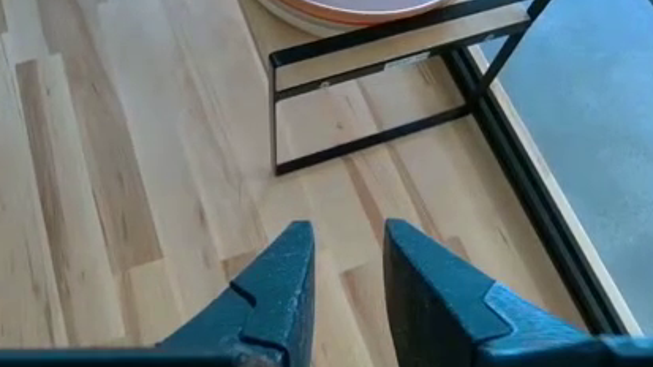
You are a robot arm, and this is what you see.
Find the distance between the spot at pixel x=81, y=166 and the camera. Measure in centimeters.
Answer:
about 45.2 cm
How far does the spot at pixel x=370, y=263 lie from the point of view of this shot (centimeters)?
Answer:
about 45.3 cm
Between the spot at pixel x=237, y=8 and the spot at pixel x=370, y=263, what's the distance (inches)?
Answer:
about 11.6 in
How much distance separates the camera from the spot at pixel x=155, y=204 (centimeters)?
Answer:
about 44.8 cm
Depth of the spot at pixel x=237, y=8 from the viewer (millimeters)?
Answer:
about 526 mm
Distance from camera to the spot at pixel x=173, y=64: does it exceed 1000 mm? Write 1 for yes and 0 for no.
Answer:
0
